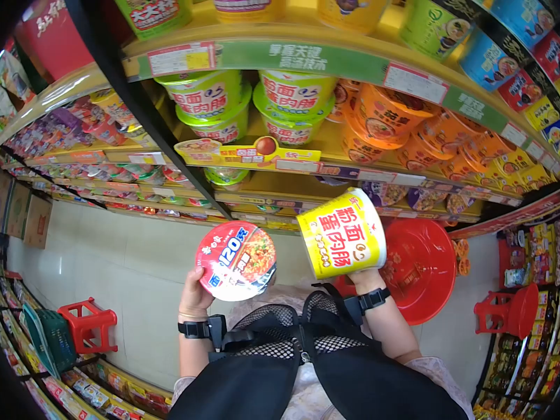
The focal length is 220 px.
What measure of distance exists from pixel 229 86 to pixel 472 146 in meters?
0.49

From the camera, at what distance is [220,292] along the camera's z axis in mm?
334

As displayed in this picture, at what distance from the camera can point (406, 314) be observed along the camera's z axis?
2.693 ft

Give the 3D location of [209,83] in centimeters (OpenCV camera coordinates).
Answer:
(-9.9, -16.9, 24.3)

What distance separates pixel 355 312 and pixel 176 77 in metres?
0.51

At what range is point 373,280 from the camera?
0.39 m

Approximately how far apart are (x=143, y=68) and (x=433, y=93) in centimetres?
37.5

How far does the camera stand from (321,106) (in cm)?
32.7

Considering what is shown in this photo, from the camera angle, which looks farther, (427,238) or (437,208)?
(427,238)

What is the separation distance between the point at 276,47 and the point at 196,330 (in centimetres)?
46.0

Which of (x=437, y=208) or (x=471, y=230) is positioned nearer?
(x=437, y=208)

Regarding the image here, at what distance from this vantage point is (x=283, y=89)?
26.3cm

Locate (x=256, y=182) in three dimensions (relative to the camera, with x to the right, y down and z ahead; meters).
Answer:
(-0.076, -0.088, 0.687)

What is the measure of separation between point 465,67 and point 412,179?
12.14 inches

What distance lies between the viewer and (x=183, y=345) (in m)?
0.33

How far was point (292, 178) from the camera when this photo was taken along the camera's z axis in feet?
2.18

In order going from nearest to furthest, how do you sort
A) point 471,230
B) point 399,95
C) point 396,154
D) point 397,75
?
point 397,75, point 399,95, point 396,154, point 471,230

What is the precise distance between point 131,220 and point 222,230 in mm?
1523

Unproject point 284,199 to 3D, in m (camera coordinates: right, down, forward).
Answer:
(0.013, -0.035, 0.692)

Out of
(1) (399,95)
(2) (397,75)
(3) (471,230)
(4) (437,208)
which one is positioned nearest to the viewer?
(2) (397,75)

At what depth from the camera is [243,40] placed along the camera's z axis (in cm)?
17.4

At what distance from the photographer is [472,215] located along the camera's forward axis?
699 millimetres

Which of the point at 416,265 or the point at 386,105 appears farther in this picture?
the point at 416,265
